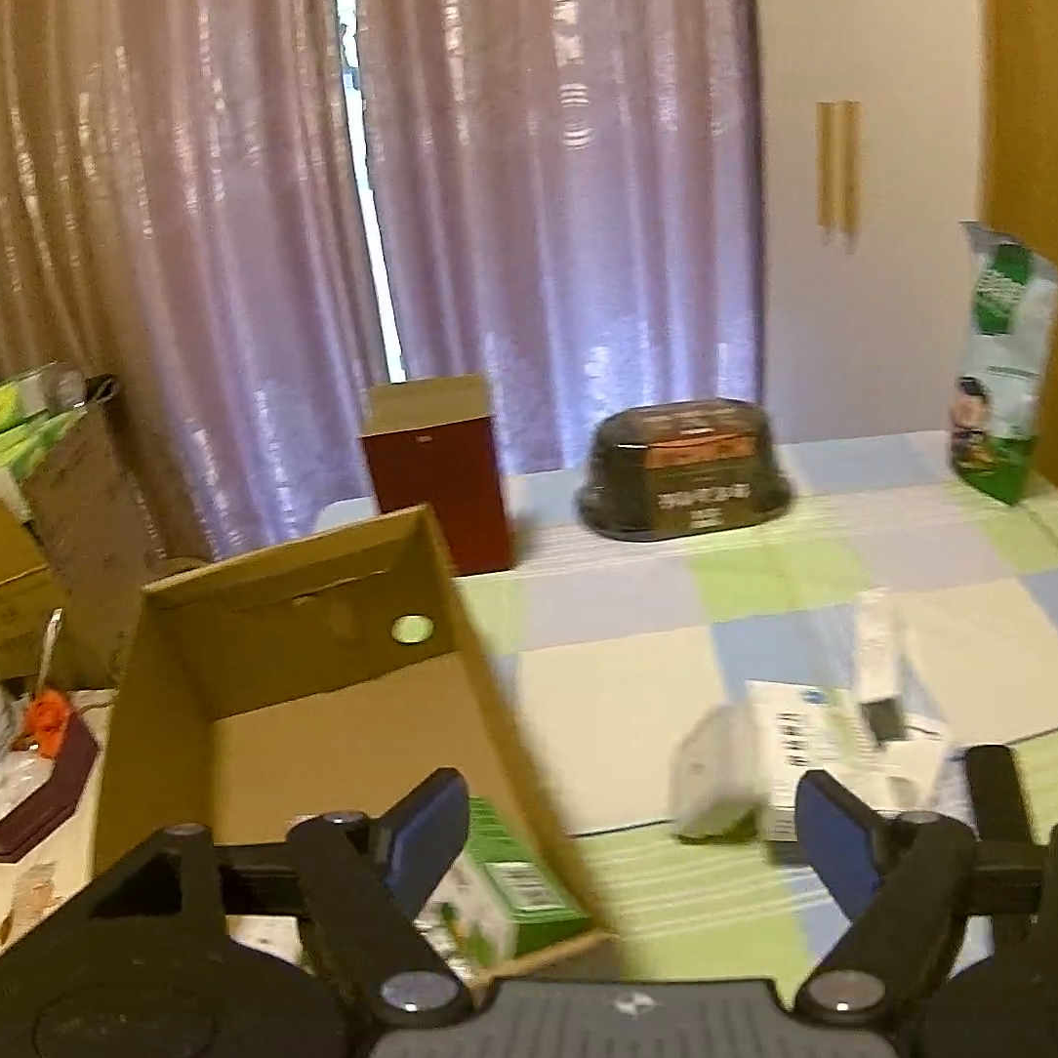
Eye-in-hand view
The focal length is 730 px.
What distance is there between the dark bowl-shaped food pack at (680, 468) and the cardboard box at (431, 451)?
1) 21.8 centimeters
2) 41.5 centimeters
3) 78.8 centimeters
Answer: 1
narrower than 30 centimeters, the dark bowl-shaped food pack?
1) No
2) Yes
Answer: 2
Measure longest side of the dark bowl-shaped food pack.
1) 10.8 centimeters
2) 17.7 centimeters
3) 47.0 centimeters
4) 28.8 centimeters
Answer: 2
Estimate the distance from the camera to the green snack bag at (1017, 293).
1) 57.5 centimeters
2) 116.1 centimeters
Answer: 1
